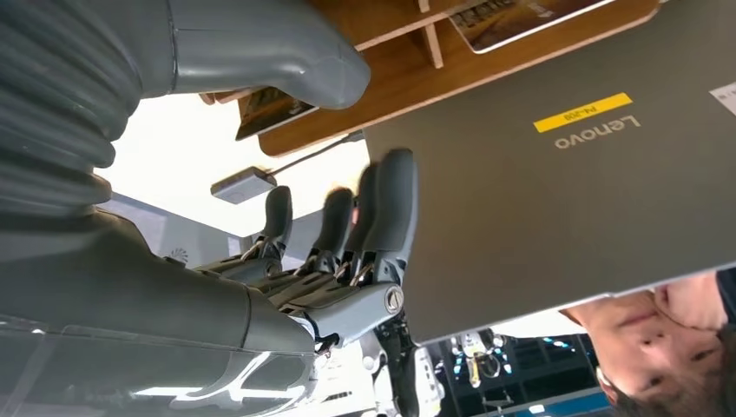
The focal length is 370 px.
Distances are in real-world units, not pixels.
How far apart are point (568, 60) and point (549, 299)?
0.220m

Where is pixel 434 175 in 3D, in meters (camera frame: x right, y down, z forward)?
(0.057, -0.031, 0.313)

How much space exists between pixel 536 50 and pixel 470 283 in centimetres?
14.8

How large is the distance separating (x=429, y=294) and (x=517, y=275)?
0.195 feet

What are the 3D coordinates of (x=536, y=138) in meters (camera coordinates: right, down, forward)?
(0.135, -0.059, 0.296)

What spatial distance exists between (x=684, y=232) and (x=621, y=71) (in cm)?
15.1

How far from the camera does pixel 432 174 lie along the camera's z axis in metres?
0.315

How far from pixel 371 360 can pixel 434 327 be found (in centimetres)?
158.4

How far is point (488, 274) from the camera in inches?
9.91

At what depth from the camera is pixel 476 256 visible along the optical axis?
26.2 cm

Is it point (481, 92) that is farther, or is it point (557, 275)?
point (481, 92)

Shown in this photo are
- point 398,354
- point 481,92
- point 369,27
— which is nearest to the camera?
point 369,27

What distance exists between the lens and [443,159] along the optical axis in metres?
0.318

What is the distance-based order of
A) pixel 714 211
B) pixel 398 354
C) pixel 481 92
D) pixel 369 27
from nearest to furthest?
pixel 369 27 < pixel 714 211 < pixel 481 92 < pixel 398 354

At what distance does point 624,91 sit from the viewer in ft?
0.963

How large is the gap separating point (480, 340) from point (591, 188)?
3645 millimetres

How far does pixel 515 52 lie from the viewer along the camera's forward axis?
0.167m

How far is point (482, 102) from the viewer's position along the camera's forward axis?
334 mm

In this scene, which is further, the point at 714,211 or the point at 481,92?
the point at 481,92

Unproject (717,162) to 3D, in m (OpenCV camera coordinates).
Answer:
(0.229, -0.034, 0.242)

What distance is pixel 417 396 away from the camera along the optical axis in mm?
1737

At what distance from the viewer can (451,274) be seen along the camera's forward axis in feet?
0.857
